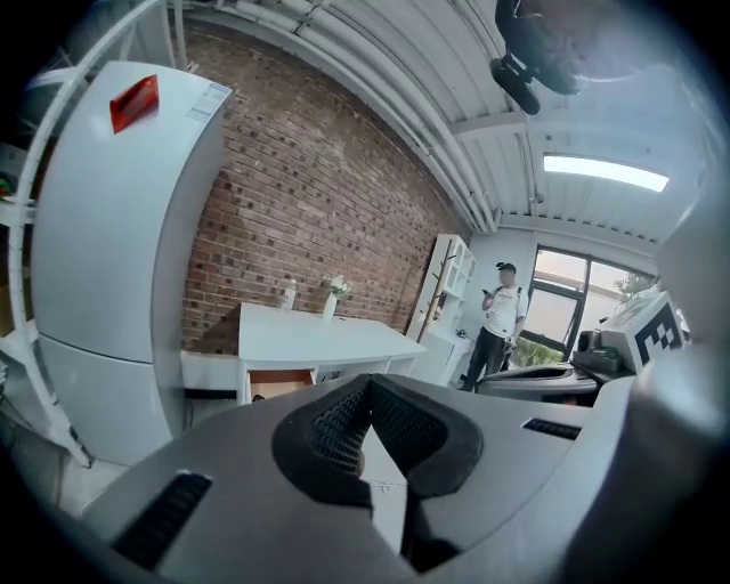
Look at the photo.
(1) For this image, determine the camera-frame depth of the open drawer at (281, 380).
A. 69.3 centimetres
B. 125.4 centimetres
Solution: A.
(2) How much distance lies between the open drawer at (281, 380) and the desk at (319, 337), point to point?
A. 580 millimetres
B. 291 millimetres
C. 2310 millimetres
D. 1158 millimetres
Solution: B.
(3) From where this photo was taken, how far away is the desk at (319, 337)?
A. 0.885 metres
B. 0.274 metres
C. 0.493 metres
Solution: A.
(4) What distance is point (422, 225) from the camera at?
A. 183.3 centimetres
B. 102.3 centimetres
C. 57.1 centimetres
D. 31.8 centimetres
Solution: A.
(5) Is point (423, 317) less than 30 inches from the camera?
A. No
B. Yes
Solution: A.
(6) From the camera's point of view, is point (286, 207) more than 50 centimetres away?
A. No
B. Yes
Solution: B.
